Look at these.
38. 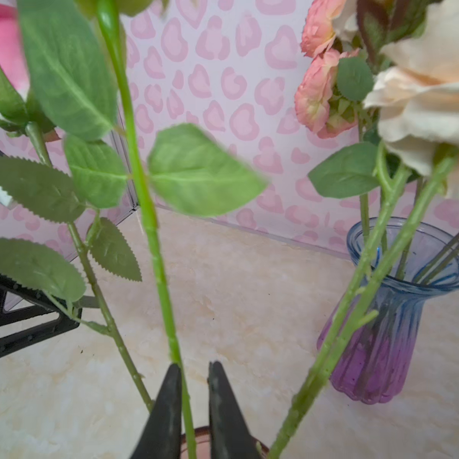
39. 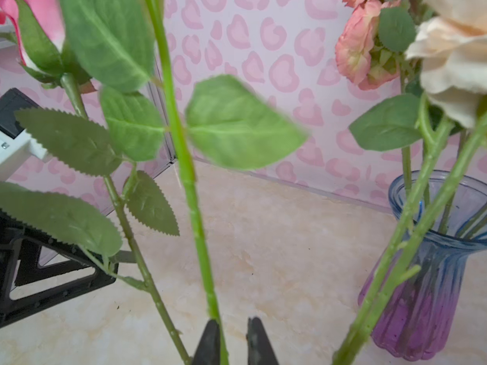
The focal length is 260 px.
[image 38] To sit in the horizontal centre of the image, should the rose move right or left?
left
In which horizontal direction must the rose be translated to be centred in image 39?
left
